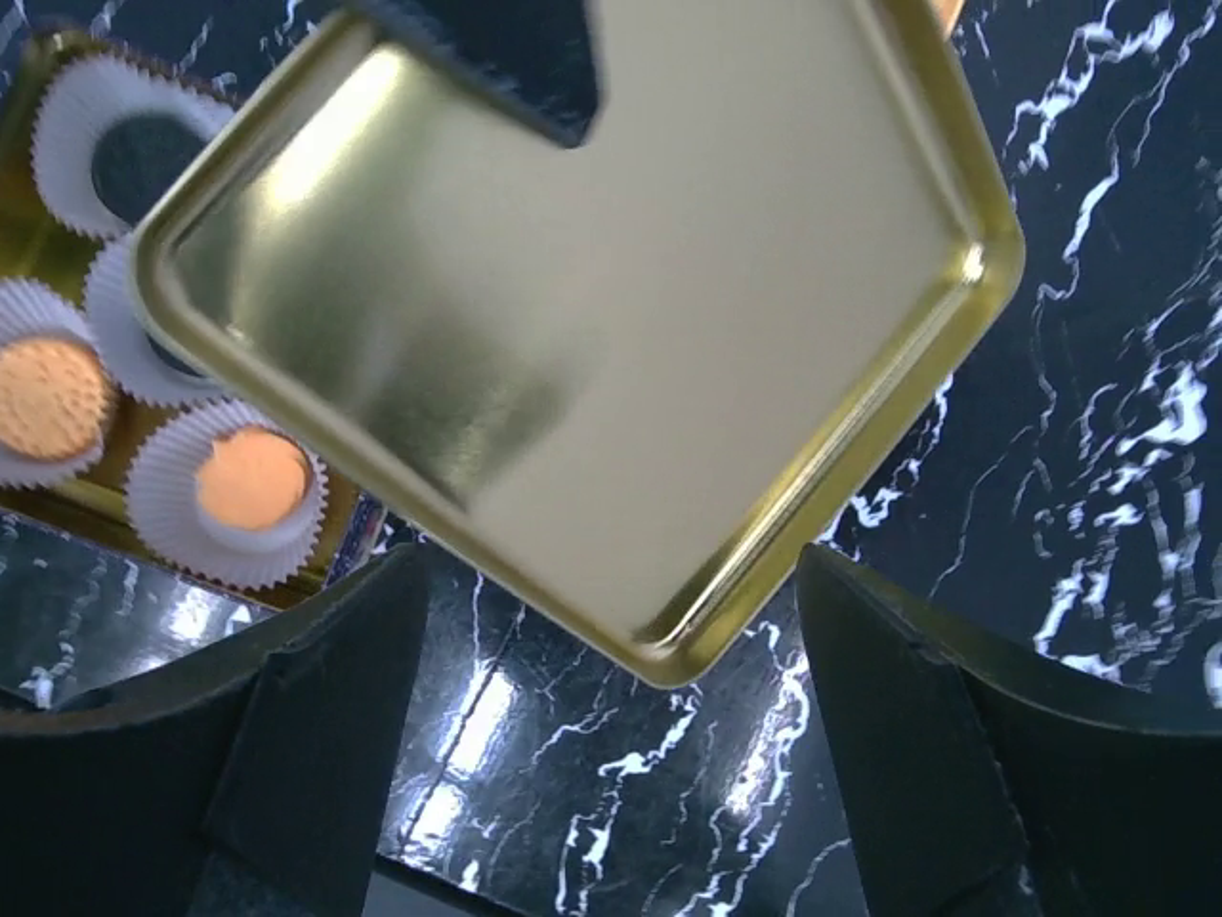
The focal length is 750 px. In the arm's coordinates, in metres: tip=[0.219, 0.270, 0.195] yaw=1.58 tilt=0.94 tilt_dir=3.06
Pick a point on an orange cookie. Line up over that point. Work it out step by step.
Orange cookie: at (58, 396)
Spot straight below the gripper: (589, 551)
Error right in the image ≈ -0.196 m
Error up in the image ≈ 0.058 m
Image right, in the arm's axes = (cos(yaw), sin(yaw)) = (cos(1.58), sin(1.58)) = (-0.009, 1.000)
Image up, in the arm's axes = (-sin(yaw), cos(yaw)) = (-1.000, -0.009)
Move = error right × image right + error up × image up = -0.196 × (-0.009, 1.000) + 0.058 × (-1.000, -0.009) = (-0.056, -0.197) m
Target = tip + move = (0.219, 0.270) + (-0.056, -0.197) = (0.163, 0.073) m
Distance to move = √((-0.056)² + (-0.197)²) = 0.205 m
Already lined up (within 0.02 m)? 0.205 ≥ 0.02, so no
